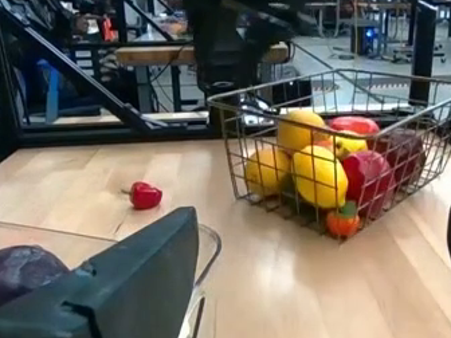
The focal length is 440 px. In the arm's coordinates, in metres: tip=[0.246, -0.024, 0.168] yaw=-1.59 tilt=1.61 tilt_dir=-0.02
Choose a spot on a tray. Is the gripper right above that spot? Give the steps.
Tray: pixel (113, 258)
Going straight down, the gripper lands: below the picture
Error right in the picture ≈ -0.038 m
Error up in the picture ≈ -0.031 m (as if seen from straight overhead; perspective puts the point's pixel above the landing spot)
Picture right, in the arm's axes = (cos(yaw), sin(yaw)) = (cos(-1.59), sin(-1.59)) = (-0.019, -1.000)
Picture up, in the arm's axes = (-sin(yaw), cos(yaw)) = (1.000, -0.019)
Move = error right × picture right + error up × picture up = -0.038 × (-0.019, -1.000) + (-0.031) × (1.000, -0.019) = (-0.030, 0.039) m
New position = tip + move = (0.246, -0.024) + (-0.030, 0.039) = (0.216, 0.015) m
Distance to move = √((-0.030)² + 0.039²) = 0.049 m
Lined up (within 0.02 m)? 0.049 ≥ 0.02, so no
